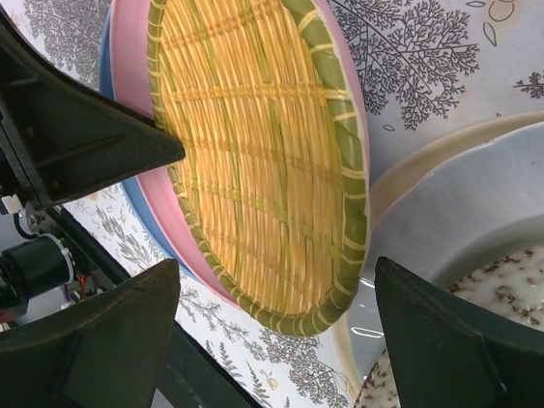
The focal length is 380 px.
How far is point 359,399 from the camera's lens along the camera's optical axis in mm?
170

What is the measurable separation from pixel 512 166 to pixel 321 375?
0.654ft

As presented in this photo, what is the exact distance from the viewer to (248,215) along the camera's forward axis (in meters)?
0.204

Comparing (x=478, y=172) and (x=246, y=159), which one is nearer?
(x=478, y=172)

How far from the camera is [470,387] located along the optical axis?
0.237 feet

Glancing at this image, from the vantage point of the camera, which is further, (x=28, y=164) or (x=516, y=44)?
(x=28, y=164)

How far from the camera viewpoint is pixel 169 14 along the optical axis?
0.192m

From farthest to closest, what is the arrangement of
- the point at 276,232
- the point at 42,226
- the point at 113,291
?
the point at 42,226, the point at 276,232, the point at 113,291

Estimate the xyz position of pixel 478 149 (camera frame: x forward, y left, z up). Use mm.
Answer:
(118, -65, 17)

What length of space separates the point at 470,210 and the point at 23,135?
0.206 metres

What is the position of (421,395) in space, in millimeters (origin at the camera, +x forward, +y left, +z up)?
(97, -40, -51)

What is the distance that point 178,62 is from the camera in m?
0.205

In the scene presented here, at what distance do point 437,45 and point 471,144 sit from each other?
0.147ft

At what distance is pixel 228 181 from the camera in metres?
0.210

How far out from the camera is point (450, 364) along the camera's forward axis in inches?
3.18

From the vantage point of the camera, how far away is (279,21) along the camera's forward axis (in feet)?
0.465

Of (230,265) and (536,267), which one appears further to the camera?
(230,265)

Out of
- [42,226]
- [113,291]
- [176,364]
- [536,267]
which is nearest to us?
[113,291]

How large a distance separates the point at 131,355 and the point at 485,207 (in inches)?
4.76

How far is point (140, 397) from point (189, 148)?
152 mm

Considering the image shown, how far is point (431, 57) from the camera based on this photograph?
0.159 meters

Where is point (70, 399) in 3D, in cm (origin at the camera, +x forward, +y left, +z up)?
(7.2, 3.9, -3.8)

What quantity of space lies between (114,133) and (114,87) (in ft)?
0.163
